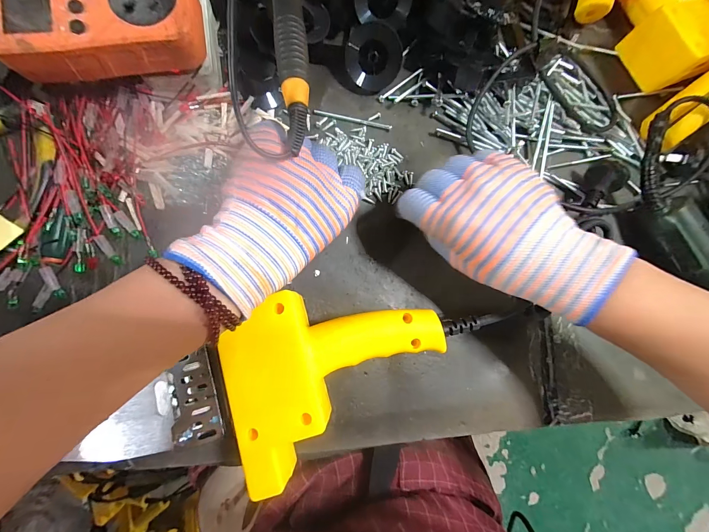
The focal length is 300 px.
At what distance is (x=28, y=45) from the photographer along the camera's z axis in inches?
7.59

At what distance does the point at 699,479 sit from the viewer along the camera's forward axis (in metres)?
1.03

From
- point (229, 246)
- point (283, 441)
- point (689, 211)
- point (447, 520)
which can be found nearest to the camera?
point (229, 246)

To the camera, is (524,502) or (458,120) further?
(524,502)

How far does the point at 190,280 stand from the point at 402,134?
225 millimetres

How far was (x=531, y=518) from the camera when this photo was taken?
106.0 cm

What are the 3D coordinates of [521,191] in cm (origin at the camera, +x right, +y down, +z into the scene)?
(10.6, -4.7, 19.4)

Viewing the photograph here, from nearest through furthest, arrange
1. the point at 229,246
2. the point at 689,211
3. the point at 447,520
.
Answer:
the point at 229,246 → the point at 447,520 → the point at 689,211

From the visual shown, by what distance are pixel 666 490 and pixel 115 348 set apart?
1764 mm

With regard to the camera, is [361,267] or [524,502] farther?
[524,502]

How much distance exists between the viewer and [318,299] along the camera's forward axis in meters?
0.27

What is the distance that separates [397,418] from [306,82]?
266 millimetres

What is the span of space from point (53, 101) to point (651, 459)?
179.7cm

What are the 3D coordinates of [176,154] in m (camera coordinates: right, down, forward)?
(-0.146, -0.091, 0.248)

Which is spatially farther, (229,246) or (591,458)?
(591,458)

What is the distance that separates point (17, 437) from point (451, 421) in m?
0.28

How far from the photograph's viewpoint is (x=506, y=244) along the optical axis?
190 millimetres

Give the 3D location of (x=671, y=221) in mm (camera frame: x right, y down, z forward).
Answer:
(286, -40, 275)

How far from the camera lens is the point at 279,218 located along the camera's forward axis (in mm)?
182

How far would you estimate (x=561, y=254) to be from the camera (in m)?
0.18

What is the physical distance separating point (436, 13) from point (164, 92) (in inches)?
9.29

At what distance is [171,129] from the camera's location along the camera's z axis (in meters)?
0.25

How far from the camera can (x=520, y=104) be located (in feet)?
0.95
